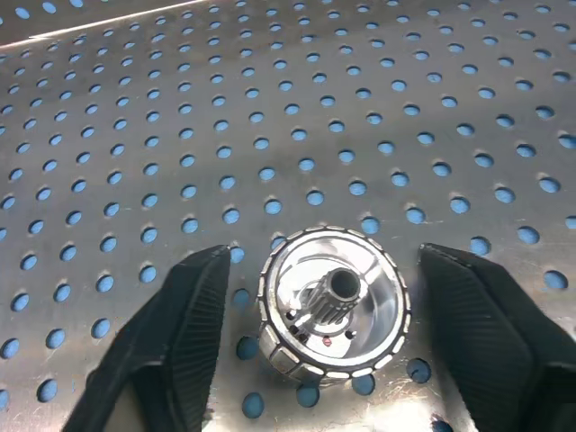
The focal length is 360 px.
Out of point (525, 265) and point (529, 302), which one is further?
point (525, 265)

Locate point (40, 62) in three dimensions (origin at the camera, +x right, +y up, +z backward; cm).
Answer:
(-13.7, 8.7, -20.2)

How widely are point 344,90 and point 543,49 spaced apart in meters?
0.096

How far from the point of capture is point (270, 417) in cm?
9.7

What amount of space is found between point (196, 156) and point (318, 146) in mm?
51

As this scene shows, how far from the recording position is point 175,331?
0.209ft

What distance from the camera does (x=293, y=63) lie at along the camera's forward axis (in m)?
0.175

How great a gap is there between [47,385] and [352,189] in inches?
4.69

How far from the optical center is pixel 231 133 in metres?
0.155

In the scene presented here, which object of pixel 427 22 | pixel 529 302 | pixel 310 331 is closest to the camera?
pixel 529 302

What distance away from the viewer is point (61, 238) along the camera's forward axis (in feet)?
0.447

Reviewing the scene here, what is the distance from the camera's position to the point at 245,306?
11.4cm

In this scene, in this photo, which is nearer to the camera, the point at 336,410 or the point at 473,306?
the point at 473,306

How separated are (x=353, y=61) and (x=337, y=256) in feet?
0.383

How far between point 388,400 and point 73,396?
91 millimetres

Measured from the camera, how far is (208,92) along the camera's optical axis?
171mm

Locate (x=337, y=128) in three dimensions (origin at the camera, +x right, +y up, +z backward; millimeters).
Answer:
(24, 37, -153)

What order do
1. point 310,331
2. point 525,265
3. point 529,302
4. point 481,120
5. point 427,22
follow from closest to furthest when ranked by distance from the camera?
point 529,302
point 310,331
point 525,265
point 481,120
point 427,22

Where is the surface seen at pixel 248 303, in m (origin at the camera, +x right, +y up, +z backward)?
(-0.011, -0.028, -0.115)

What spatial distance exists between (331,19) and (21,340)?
0.656 feet

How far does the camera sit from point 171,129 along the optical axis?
0.526 feet

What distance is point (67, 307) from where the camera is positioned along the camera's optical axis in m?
0.121
